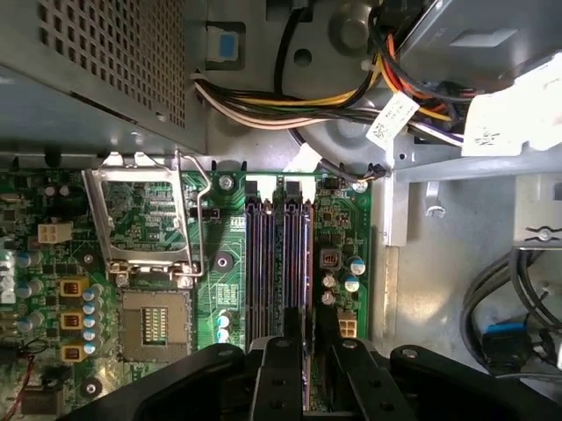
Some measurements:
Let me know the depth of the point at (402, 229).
19.3 centimetres
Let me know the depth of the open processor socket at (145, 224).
19.0 centimetres
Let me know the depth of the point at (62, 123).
10.3 centimetres
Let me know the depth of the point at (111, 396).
7.9 centimetres
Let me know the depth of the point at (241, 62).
19.3 centimetres
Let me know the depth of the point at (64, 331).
19.4 centimetres
